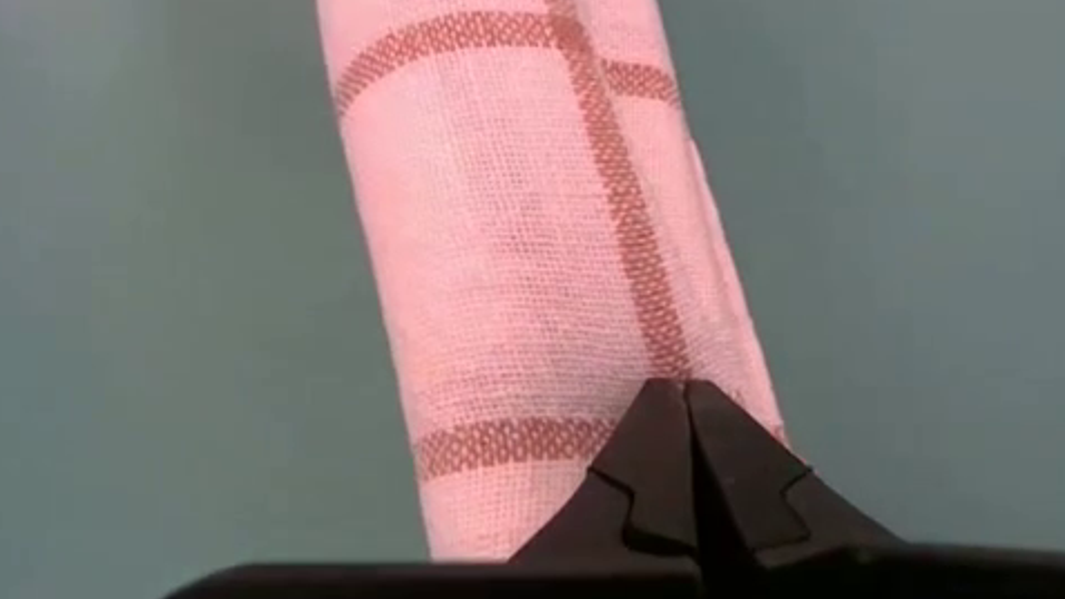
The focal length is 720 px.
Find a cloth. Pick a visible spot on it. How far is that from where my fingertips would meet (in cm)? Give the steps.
Where the fingertips would meet: pixel (663, 414), depth ≈ 10.9 cm
Cloth: pixel (559, 287), depth ≈ 11.4 cm
Ahead = object depth − fingertip depth = 11.4 − 10.9 = 0.5 cm
Right of the fingertips ≈ -1.6 cm
Down from the fingertips ≈ -1.9 cm
Distance = √(ahead² + right² + down²) = √(0.5² + (-1.6)² + (-1.9)²) = 2.5 cm
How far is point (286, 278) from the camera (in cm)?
17.6
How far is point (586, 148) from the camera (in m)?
0.12
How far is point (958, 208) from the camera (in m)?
0.13
